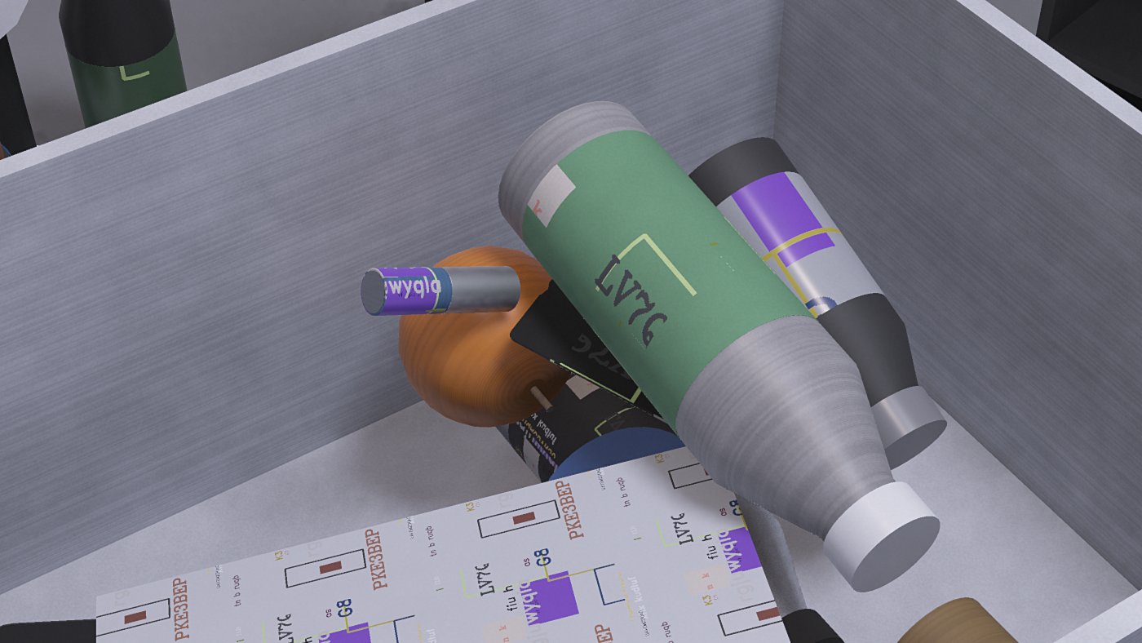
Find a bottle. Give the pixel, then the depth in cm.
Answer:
(713, 337), 53.1 cm

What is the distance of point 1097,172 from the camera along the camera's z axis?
57.3cm

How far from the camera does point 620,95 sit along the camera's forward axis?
0.67 m

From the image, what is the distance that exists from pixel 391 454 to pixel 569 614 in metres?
0.18

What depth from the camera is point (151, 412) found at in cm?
63.2

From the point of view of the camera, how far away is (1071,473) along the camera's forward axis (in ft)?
2.12

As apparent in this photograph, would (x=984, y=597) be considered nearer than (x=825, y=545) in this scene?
No

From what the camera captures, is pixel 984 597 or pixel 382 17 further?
pixel 382 17

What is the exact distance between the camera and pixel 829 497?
0.51 metres

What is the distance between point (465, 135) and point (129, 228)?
0.392ft

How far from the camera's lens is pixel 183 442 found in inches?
25.55

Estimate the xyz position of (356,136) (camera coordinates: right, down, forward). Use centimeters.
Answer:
(-6.9, -5.9, 60.8)

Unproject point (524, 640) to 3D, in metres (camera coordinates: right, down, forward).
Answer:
(-0.013, 0.088, 0.521)

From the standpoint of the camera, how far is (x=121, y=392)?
0.62m

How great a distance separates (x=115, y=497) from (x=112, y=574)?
0.03m

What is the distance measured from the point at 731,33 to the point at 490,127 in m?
0.10

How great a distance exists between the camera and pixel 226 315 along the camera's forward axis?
24.56 inches

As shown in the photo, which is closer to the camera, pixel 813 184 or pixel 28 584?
pixel 28 584
